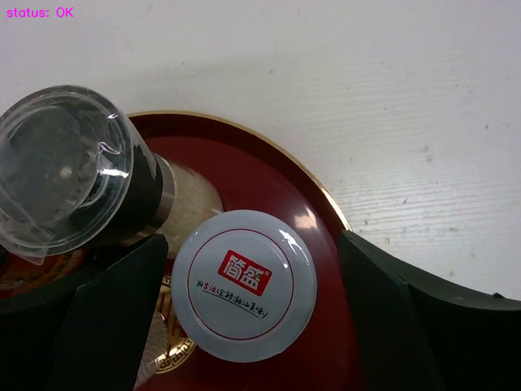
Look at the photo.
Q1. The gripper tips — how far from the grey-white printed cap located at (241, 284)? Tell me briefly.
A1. Roughly 0.024 meters.

